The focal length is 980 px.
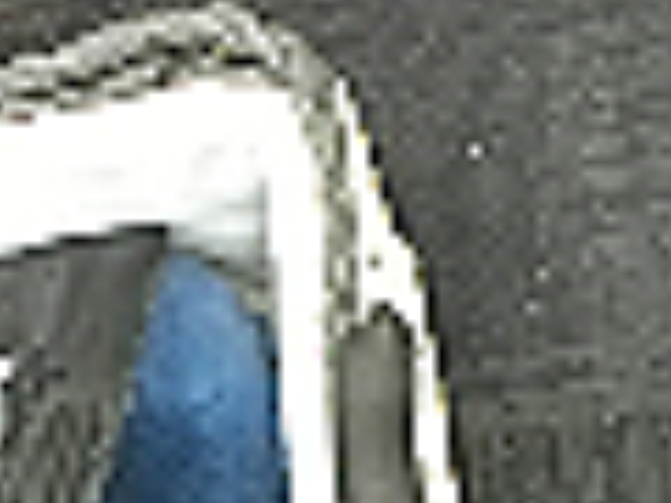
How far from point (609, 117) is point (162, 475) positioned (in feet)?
0.754

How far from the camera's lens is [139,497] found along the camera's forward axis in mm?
234

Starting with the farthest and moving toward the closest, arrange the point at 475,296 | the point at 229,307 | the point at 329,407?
the point at 475,296
the point at 229,307
the point at 329,407

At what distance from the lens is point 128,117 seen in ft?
0.760

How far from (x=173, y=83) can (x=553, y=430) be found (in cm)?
19.8

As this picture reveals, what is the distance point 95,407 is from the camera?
0.715ft

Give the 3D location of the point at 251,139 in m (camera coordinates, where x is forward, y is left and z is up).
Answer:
(0.237, 0.020, 0.026)

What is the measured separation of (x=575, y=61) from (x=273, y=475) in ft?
0.718

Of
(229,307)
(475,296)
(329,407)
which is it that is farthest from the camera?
(475,296)

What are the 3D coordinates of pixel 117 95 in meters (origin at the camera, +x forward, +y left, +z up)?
(0.229, 0.051, 0.036)

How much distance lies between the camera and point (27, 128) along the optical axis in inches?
9.21

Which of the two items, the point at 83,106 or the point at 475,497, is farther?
the point at 475,497

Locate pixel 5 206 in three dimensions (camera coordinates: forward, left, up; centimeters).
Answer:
(26.4, 9.0, 1.2)

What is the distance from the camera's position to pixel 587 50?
0.392m

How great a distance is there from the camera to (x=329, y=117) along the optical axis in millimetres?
222

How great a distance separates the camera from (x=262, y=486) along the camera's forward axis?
24.9 centimetres

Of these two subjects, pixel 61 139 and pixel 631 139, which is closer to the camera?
pixel 61 139

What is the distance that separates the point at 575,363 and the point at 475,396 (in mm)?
38

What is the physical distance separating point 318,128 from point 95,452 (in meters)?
0.086

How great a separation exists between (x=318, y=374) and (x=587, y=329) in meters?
0.186

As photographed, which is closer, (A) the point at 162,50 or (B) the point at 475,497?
(A) the point at 162,50

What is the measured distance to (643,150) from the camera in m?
0.375

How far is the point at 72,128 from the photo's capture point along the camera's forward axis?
23.4cm
